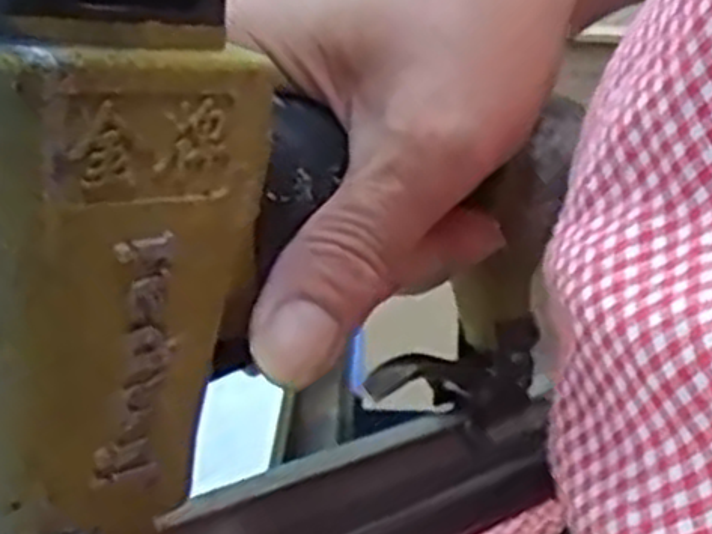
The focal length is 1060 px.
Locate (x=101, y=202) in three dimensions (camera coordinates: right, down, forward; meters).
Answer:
(-0.040, -0.010, 0.166)

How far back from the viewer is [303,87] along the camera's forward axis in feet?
0.744

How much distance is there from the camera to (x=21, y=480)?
0.564ft

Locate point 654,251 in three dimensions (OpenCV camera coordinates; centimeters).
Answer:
(4.6, -0.3, 16.7)

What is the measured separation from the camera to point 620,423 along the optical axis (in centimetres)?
16.7

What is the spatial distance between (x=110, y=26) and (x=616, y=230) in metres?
0.089

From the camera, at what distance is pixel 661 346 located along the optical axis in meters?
0.154

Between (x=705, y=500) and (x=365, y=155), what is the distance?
0.101 meters

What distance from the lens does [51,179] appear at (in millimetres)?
157

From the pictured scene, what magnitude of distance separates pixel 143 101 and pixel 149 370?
47mm

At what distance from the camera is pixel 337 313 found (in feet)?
0.704

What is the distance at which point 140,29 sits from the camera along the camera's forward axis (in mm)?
168

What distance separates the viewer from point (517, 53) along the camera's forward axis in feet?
0.734

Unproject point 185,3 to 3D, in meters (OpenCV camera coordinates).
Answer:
(-0.029, -0.044, 0.175)

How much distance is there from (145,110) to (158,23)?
0.050 feet

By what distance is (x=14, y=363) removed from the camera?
0.542 ft

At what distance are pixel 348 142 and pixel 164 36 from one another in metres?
0.061
